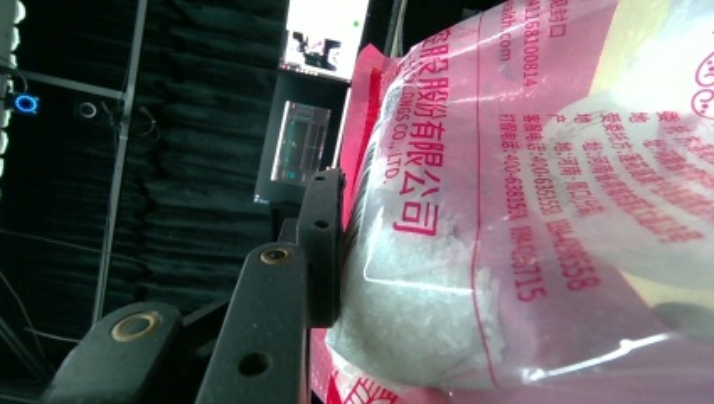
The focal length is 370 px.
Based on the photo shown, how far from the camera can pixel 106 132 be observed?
2.226 meters

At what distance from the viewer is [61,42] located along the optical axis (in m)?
2.130

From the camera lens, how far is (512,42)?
0.149 metres

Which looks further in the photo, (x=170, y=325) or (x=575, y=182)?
(x=575, y=182)

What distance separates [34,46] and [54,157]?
2.127 ft

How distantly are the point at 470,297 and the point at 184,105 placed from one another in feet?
7.936

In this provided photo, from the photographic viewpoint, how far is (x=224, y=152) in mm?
2201

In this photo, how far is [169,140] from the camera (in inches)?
86.68

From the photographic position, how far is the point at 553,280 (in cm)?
7.7

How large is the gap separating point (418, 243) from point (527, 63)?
0.103m

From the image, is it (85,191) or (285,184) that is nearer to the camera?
(285,184)

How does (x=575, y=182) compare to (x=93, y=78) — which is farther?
(x=93, y=78)

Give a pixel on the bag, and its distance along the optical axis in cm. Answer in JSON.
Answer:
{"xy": [524, 209], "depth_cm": 9.3}

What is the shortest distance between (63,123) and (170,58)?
2.621 ft

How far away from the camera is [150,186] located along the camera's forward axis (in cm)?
225.0

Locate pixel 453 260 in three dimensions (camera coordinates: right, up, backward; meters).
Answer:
(0.022, -0.013, -0.084)

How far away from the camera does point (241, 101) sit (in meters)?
2.161

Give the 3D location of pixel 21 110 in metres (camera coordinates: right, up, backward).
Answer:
(-2.005, 0.551, -2.167)
